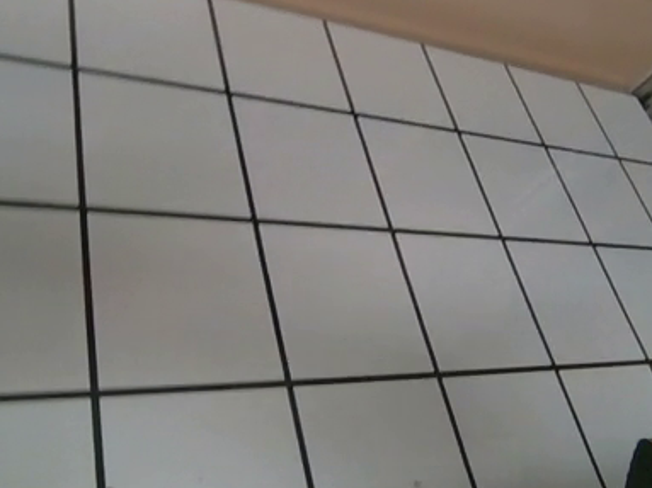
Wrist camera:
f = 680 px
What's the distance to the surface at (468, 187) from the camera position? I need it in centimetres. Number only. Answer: 51.3
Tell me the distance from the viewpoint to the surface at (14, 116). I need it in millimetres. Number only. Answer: 355
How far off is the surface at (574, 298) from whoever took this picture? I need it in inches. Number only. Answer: 19.8
